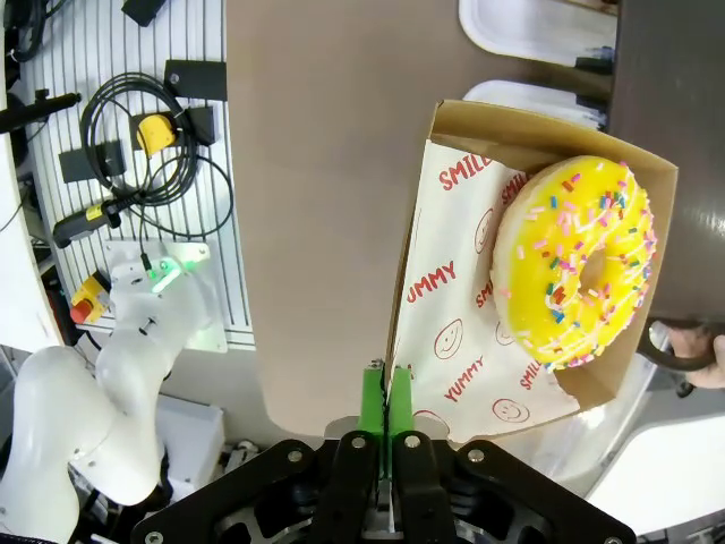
Of pixel [287, 234] and pixel [262, 430], which lies nearer to the camera? Return JSON.
=> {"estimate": "pixel [287, 234]"}
Along the viewing direction, how far away is pixel [121, 112], in inches? Roughly is fine. Return JSON.
=> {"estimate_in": 22}
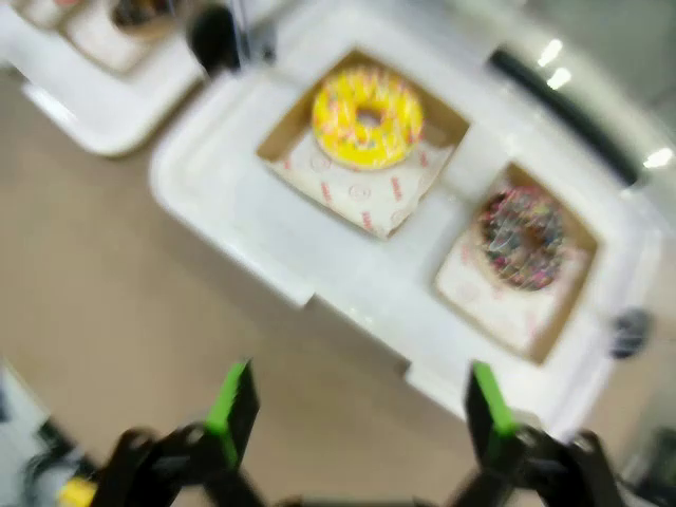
Of pixel [634, 169] and pixel [351, 173], which lies nearer to the camera? Return JSON.
=> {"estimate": "pixel [634, 169]"}
Along the viewing direction, how far away is pixel [91, 489], in inches? Roughly is fine. Return JSON.
=> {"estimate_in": 15}
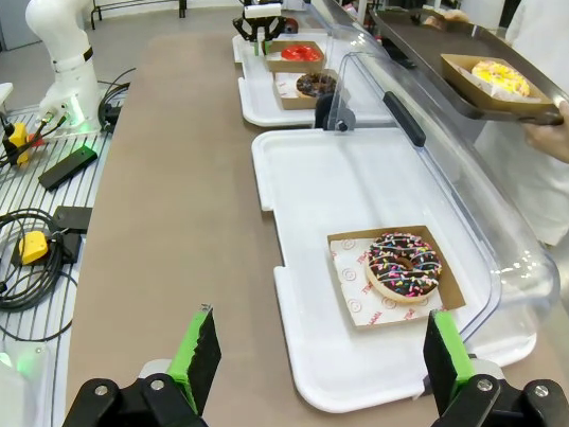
Of pixel [102, 300] and pixel [197, 9], which lies nearer to the camera? Return JSON.
=> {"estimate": "pixel [102, 300]"}
Along the viewing direction, how far away is pixel [557, 219], in inches? Roughly is fine. Return JSON.
=> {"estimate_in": 26}
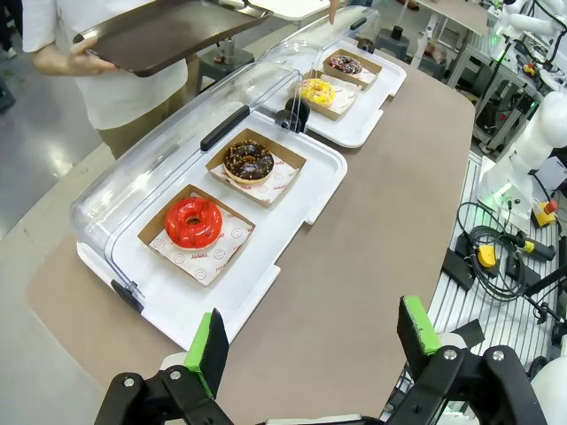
Of pixel [261, 345] and pixel [209, 194], which lies nearer to the camera? Return JSON.
=> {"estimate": "pixel [261, 345]"}
Along the viewing direction, how far away is pixel [304, 149], in inches? Roughly is fine. Return JSON.
=> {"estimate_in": 25}
